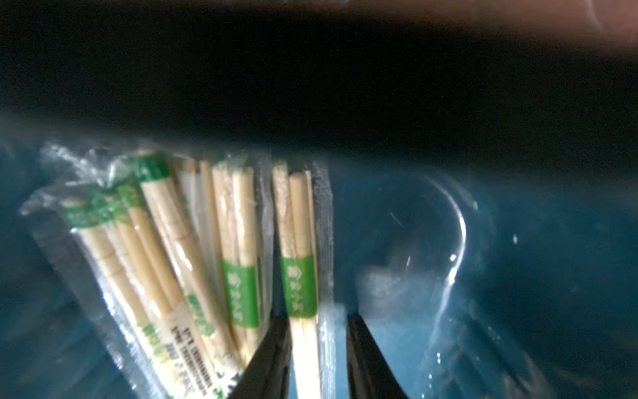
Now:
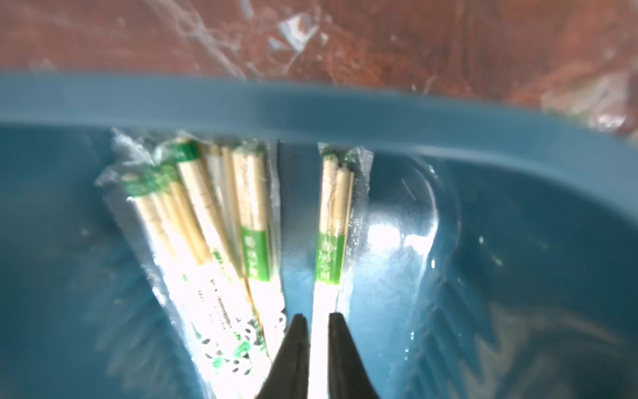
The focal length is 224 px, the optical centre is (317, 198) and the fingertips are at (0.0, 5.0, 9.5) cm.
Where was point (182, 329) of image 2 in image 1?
[148, 393]
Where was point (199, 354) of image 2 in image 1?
out of view
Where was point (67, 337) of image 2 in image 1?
out of view
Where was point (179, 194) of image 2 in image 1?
[141, 224]
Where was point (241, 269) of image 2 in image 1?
[223, 313]
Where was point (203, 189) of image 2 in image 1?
[174, 216]
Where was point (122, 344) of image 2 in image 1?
out of view
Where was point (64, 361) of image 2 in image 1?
out of view
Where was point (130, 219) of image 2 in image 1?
[71, 259]
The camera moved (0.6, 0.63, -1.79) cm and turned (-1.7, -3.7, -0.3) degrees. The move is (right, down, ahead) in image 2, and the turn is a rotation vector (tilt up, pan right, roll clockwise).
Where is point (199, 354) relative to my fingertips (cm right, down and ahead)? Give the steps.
Match in image 1: out of view, so can't triangulate
Depth by eye ≈ 12.6 cm
Right of the camera ≈ -6.7 cm
Down from the camera ≈ 8.3 cm
Offset = (right, down, depth) - fingertips = (-6.7, 8.3, 12.6) - (0.0, 5.0, 9.5) = (-6.7, 3.3, 3.1) cm
Between the fingers? no
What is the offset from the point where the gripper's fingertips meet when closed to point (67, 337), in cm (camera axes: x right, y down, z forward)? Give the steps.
Match in image 1: out of view, so can't triangulate
Depth by eye ≈ 8.1 cm
Right of the camera ≈ -9.1 cm
Down from the camera ≈ 4.7 cm
Offset = (right, down, depth) - fingertips = (-9.1, 4.7, 8.1) - (0.0, 5.0, 9.5) = (-9.1, -0.3, -1.4) cm
Between the fingers? no
